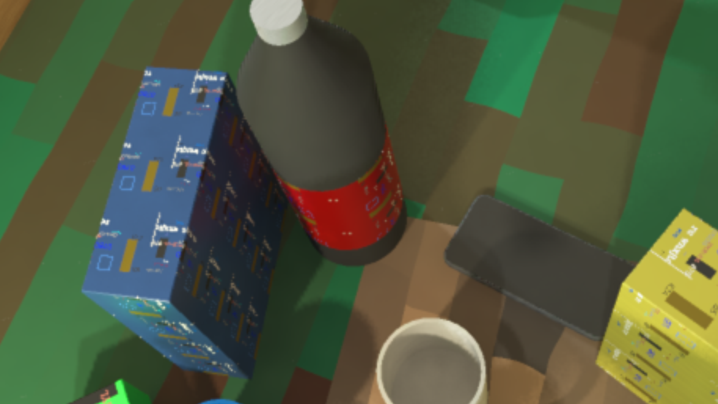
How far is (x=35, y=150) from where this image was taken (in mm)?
884

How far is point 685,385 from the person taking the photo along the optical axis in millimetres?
620

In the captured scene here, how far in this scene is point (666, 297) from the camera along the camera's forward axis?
55.0 centimetres

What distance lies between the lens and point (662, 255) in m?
0.560

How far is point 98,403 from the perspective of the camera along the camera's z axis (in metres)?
0.711

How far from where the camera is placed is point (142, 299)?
1.909ft

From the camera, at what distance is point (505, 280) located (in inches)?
29.93
